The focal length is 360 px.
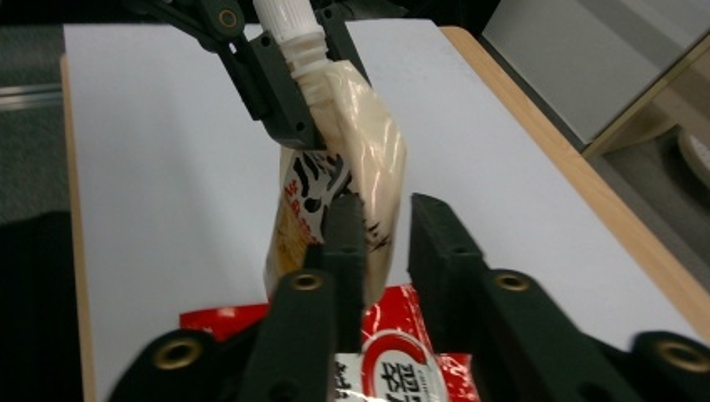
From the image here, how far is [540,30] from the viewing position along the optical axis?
142.0 cm

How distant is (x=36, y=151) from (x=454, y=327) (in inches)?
53.26

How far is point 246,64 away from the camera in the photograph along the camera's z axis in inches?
4.57

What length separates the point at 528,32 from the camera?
1462 mm

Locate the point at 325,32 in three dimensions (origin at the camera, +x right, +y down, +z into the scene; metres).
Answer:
(-0.010, -0.059, 0.126)

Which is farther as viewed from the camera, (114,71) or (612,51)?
(612,51)

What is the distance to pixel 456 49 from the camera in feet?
1.825

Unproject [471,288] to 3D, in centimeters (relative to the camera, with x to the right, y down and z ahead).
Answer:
(2.3, 1.7, 7.2)

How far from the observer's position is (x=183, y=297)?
0.894 feet

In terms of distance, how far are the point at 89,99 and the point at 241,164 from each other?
0.552 ft

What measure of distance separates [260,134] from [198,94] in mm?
86

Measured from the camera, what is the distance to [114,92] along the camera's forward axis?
369mm

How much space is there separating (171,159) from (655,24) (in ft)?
4.705

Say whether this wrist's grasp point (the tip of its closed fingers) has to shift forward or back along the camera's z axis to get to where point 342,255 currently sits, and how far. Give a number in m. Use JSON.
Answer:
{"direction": "back", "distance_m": 0.041}

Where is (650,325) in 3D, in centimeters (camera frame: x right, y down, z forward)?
(28.5, 11.9, 34.5)

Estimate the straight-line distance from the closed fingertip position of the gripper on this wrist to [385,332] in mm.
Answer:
200

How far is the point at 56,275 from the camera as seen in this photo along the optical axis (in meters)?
0.355

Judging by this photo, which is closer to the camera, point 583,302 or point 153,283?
point 153,283

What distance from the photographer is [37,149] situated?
1.041m

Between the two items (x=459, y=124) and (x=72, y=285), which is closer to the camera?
(x=72, y=285)

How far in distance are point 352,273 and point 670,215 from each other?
1766 millimetres

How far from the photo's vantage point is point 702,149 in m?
1.445

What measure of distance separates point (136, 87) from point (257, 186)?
0.177 metres

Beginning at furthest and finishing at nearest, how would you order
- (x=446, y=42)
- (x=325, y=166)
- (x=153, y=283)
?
(x=446, y=42), (x=153, y=283), (x=325, y=166)

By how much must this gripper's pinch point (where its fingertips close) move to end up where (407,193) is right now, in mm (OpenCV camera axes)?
(47, -17, 263)

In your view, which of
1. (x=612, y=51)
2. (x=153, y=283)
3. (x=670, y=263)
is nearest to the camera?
(x=153, y=283)

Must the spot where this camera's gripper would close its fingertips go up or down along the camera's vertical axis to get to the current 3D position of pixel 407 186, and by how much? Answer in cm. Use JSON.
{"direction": "up", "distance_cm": 2.4}
